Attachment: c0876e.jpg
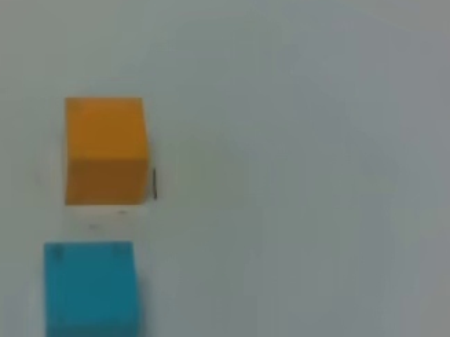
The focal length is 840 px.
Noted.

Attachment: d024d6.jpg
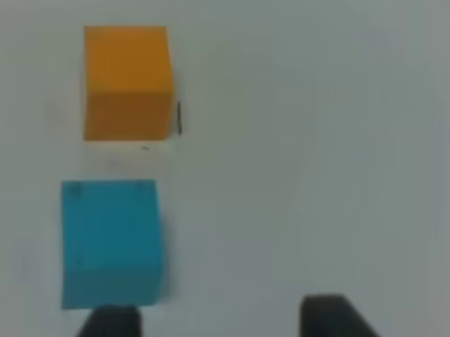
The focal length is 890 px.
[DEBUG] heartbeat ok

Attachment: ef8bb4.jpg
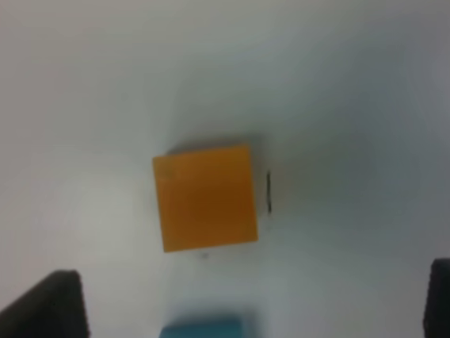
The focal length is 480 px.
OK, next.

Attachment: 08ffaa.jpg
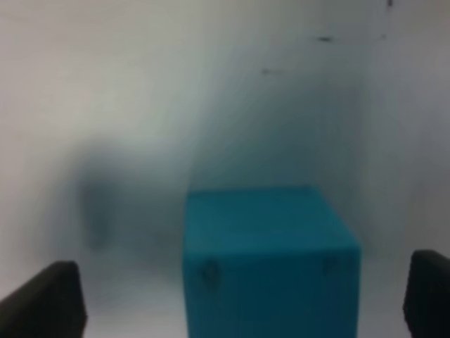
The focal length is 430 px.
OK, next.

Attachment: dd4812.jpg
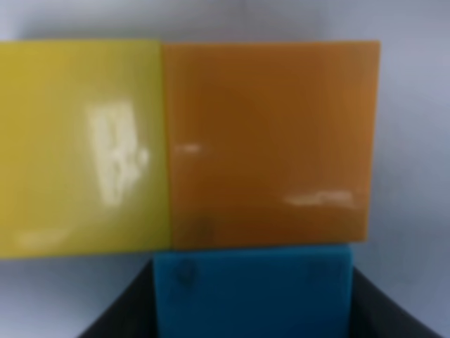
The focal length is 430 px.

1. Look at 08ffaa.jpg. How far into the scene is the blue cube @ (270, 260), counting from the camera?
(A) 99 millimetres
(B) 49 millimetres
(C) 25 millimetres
(A)
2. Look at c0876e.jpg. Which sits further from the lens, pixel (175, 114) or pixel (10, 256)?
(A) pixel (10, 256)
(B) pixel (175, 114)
(B)
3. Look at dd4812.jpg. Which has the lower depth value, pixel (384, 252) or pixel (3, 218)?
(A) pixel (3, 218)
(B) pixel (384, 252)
(A)
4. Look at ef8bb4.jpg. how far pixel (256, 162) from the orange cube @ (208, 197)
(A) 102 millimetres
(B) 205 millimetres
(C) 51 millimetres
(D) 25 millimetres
(C)
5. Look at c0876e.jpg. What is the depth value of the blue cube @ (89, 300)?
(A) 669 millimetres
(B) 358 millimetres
(B)
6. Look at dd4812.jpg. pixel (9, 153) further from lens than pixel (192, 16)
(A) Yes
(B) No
(B)
